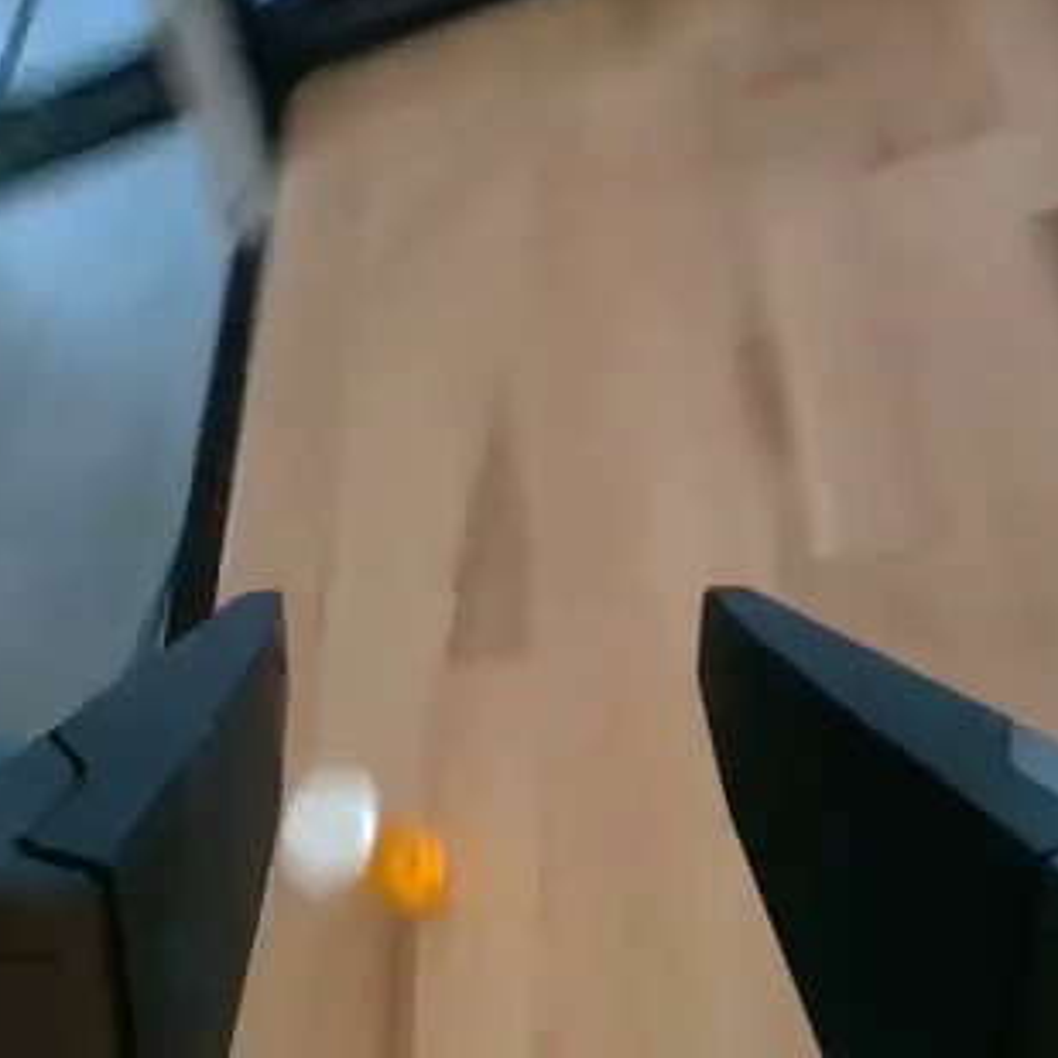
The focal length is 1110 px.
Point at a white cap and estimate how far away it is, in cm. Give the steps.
Location: (326, 837)
Opposite edges: (330, 768), (330, 895)
Size in pixels = 895 - 768 = 127 px
Physical size: about 3.3 cm
Depth = focal length * physical size / size in pixels = 1110 * 3.3 / 127 = 28.8 cm
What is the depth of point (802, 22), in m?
0.458
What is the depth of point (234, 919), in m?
0.084
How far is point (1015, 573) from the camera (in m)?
0.311
